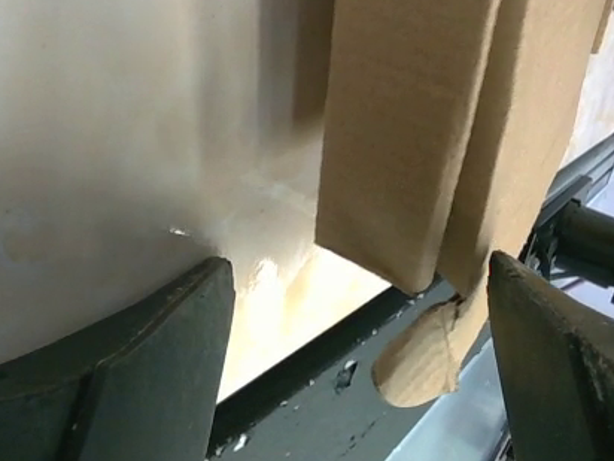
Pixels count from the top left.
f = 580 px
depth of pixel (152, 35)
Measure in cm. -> 10.6
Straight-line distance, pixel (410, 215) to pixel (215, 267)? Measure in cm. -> 4.7
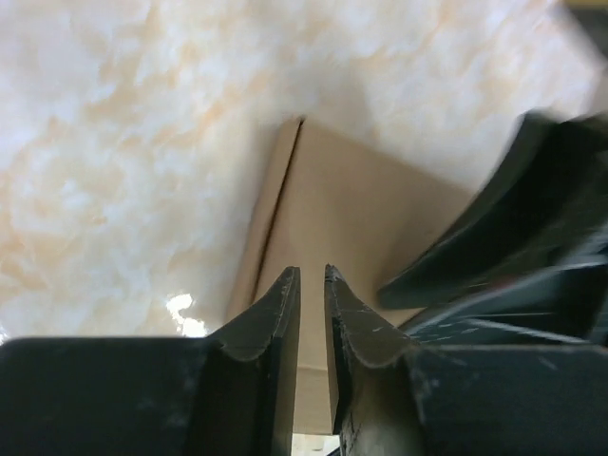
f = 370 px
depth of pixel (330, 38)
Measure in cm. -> 24.4
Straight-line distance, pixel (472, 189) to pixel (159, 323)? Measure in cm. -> 25.7
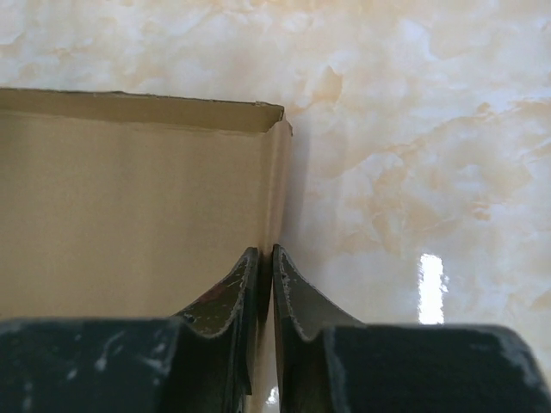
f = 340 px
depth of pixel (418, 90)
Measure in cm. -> 17.4
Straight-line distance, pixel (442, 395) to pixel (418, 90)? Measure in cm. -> 17.4
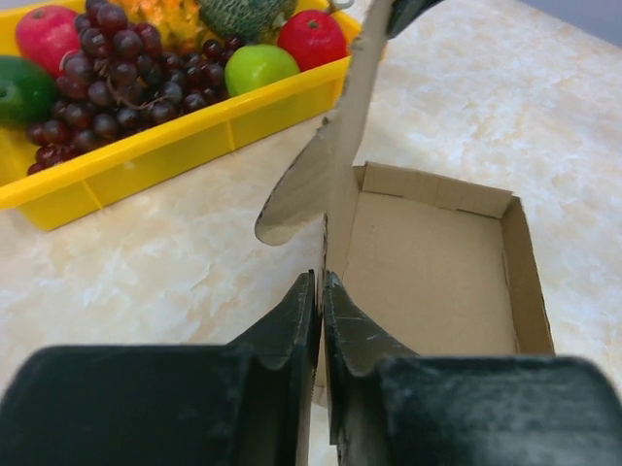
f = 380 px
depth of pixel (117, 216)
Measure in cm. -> 32.0
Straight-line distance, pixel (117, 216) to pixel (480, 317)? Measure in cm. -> 30.6
